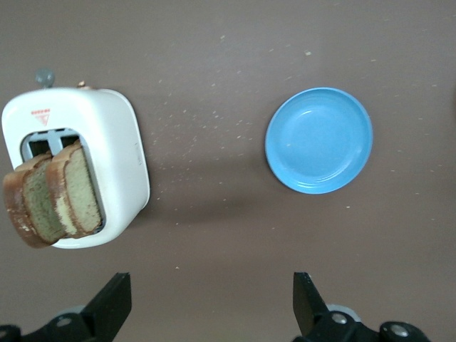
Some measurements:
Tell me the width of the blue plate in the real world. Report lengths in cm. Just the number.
19.8
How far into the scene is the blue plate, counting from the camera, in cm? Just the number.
52.0
